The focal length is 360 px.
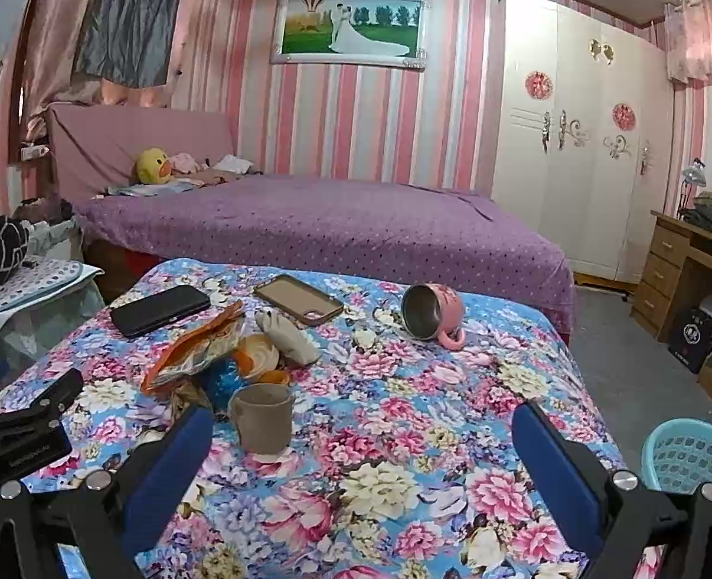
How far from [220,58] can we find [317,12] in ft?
3.152

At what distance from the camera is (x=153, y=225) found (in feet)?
4.130

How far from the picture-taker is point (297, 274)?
657mm

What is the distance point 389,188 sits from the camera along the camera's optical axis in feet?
8.014

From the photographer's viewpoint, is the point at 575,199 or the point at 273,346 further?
the point at 575,199

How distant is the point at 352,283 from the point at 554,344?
0.354 meters

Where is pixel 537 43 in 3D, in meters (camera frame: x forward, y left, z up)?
(1.903, -1.275, 1.752)

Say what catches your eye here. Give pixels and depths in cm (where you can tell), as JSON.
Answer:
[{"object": "pink metal-lined mug", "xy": [432, 314], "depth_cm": 49.1}, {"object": "purple bed", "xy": [323, 228], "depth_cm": 120.2}, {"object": "turquoise basket", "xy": [695, 452]}, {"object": "brown case", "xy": [298, 298], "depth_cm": 57.2}, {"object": "orange wrapper", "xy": [194, 353], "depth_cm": 32.4}, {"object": "tan mug", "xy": [261, 416], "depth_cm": 27.5}]

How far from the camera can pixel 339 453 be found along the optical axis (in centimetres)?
30.2

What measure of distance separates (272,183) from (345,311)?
1.898m

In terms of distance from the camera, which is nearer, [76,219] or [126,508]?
[126,508]

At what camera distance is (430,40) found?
2.501 m

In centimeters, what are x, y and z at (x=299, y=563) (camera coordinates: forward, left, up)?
(19.5, 4.0, -18.7)

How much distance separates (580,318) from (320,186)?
1.757m

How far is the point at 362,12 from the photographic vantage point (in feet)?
8.096

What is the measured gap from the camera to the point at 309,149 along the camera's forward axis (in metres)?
2.989

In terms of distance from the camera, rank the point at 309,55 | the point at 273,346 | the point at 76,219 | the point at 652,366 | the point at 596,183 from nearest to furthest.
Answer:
the point at 273,346
the point at 76,219
the point at 652,366
the point at 596,183
the point at 309,55

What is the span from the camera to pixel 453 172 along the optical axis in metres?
2.900
